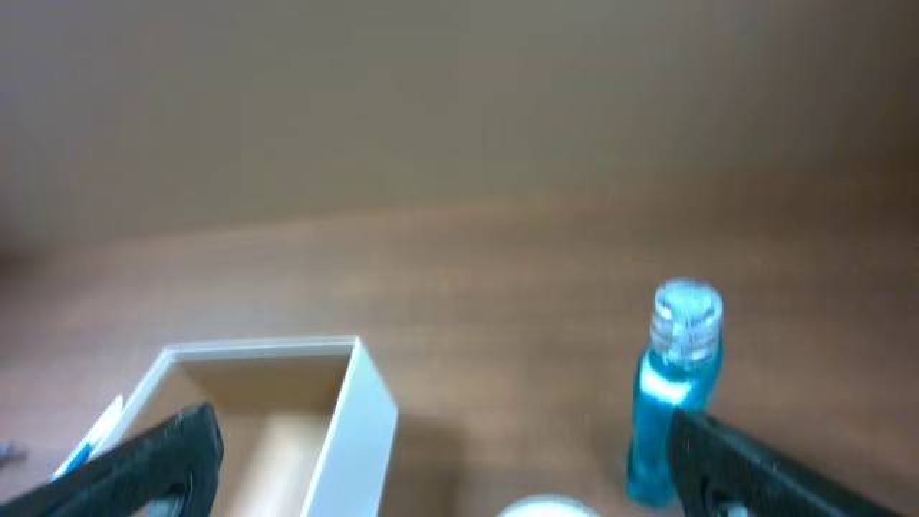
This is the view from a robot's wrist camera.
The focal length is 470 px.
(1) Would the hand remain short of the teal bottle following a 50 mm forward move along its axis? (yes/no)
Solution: yes
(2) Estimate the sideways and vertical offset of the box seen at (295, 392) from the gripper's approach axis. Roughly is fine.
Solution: You'd move 147 mm left and 215 mm down.
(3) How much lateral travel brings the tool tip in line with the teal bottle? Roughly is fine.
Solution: About 115 mm right, I think.
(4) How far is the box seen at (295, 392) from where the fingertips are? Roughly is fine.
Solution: The gap is 367 mm.
